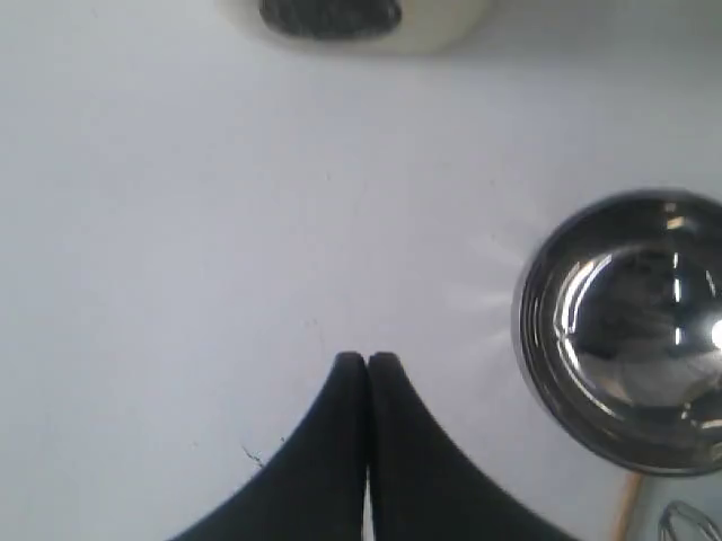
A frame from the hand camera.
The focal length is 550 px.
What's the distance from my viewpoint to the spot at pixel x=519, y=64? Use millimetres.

338

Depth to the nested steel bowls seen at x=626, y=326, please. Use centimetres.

29.6

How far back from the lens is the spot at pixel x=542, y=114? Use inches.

13.1

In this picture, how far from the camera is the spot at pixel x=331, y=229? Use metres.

0.318

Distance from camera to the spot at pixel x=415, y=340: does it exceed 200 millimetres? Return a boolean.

true

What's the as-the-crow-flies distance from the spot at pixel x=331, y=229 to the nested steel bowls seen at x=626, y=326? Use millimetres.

167

